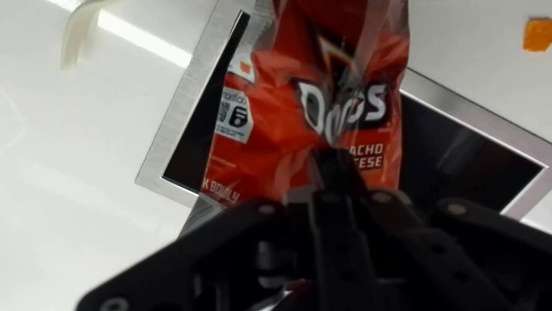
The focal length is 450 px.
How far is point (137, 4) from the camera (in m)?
0.309
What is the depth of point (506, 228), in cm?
11.1
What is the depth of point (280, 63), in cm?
15.8
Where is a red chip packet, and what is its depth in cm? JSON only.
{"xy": [314, 76], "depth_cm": 15.5}
